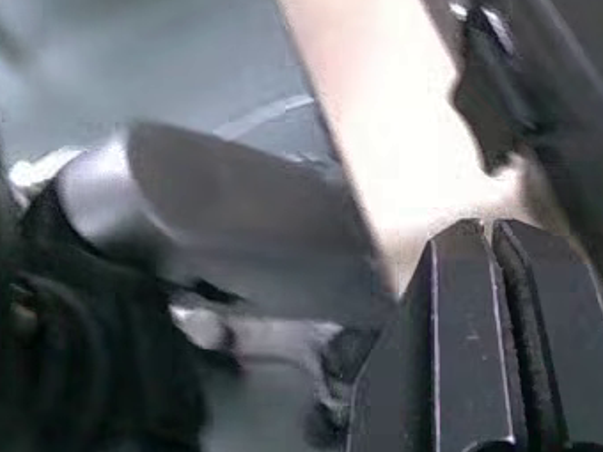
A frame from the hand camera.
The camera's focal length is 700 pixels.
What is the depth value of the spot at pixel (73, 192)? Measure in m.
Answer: I'd estimate 0.381m.
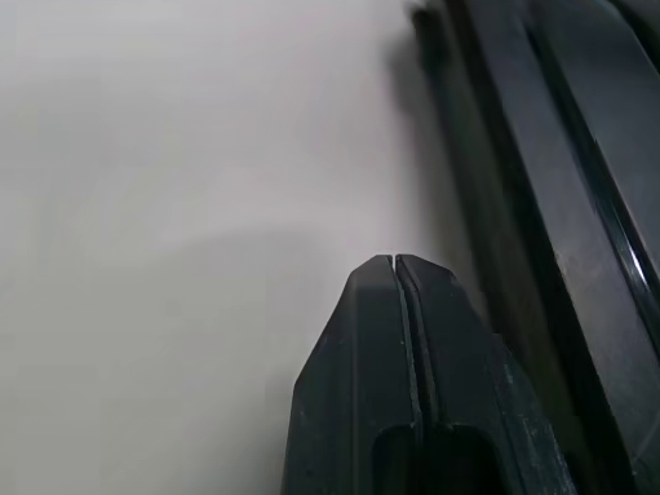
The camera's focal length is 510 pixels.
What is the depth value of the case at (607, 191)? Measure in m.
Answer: I'd estimate 0.107m.
